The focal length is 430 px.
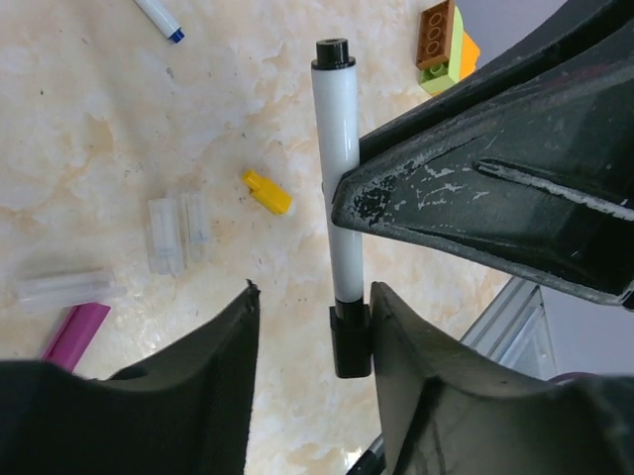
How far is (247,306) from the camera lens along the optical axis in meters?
0.119

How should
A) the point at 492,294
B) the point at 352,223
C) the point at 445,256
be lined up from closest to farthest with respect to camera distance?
the point at 352,223, the point at 445,256, the point at 492,294

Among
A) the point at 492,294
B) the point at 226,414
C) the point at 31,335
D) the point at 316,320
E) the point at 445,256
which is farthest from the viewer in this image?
the point at 492,294

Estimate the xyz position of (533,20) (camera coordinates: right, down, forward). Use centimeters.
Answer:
(24.6, -24.7, 48.2)

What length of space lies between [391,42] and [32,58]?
0.980 ft

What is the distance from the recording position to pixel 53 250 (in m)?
0.197

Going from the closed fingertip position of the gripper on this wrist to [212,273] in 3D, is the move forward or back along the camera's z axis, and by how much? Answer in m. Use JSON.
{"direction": "forward", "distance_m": 0.104}

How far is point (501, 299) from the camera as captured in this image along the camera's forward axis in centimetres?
52.7

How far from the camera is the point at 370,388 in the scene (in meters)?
0.348

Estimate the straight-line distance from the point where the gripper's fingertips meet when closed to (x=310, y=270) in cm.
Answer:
15.9

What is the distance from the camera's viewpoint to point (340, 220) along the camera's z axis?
106mm

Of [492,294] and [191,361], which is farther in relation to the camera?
[492,294]

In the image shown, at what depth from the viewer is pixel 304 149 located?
310 mm

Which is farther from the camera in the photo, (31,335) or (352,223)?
(31,335)

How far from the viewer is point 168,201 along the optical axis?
9.17 inches

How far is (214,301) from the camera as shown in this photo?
25.3cm

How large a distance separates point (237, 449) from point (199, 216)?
0.557 ft

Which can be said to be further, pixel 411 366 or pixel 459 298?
pixel 459 298

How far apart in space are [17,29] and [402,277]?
0.315 metres

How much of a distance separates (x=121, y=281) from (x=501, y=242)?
7.14 inches

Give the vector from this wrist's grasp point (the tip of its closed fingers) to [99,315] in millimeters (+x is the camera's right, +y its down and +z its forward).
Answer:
(-102, 17, 51)

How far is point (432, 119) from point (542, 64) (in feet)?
0.097

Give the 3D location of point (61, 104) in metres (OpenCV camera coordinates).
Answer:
(-0.121, -0.063, 0.202)

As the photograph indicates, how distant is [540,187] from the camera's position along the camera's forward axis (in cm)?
10.5

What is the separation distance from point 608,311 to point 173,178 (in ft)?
1.911

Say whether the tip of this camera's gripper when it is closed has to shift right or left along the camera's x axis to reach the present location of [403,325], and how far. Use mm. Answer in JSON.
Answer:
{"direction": "right", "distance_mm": 20}

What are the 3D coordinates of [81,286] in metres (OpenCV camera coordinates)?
(-0.112, 0.023, 0.203)
